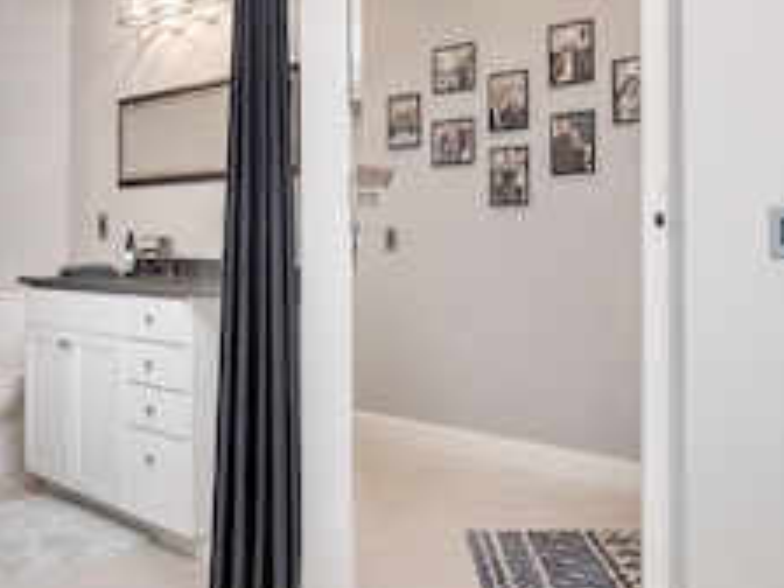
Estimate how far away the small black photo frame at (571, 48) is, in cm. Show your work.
Opposite edges: (571, 19), (571, 86)
Real span ≈ 30.0 cm
Span in pixels = 86 - 19 = 67 px
Focal length ≈ 880 px
Depth = focal length * real span / span in pixels = 880 * 30.0 / 67 = 394.0 cm
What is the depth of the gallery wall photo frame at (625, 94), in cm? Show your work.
Opposite edges: (625, 56), (625, 126)
Real span ≈ 29.9 cm
Span in pixels = 126 - 56 = 70 px
Depth = focal length * real span / span in pixels = 880 * 29.9 / 70 = 375.9 cm
